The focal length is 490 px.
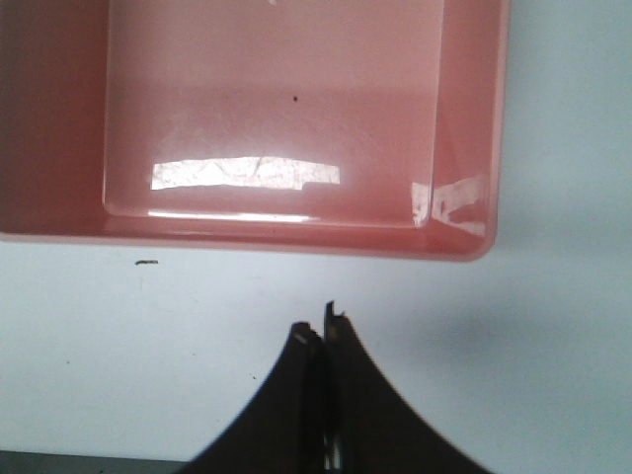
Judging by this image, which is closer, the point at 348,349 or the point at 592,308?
the point at 348,349

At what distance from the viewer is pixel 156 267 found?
0.33 m

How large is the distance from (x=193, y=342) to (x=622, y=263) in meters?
0.29

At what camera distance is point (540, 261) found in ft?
1.07

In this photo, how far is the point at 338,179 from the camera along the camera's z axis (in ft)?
1.07

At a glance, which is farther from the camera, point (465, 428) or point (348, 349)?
point (465, 428)

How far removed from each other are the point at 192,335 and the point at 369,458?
288 millimetres

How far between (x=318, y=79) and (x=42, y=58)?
0.526 ft

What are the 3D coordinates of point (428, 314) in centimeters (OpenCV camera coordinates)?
(7.8, 6.0, 32.9)

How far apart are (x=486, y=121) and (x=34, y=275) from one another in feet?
1.00

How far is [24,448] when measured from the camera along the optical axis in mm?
339

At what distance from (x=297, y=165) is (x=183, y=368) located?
6.27 inches

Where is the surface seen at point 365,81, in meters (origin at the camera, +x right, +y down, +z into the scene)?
(0.035, -0.096, 0.323)

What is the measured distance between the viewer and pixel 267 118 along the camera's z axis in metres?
0.32

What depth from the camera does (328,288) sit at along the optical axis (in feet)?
1.08

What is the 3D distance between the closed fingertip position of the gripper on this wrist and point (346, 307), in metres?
0.22

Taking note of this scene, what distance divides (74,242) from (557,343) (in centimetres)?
30.0

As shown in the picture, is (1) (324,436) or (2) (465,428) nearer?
(1) (324,436)

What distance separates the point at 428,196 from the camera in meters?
0.33

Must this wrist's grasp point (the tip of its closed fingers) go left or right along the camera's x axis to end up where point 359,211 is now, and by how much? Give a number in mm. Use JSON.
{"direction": "right", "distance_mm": 29}

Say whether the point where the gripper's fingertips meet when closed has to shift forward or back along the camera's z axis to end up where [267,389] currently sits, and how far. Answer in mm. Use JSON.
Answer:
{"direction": "back", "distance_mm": 33}

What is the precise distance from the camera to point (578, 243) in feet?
1.07

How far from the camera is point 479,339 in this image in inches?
12.92

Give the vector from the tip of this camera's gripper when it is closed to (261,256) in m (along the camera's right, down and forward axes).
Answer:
(-0.038, -0.011, 0.212)

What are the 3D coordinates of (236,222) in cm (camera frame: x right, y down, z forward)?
(-5.1, -0.2, 32.6)
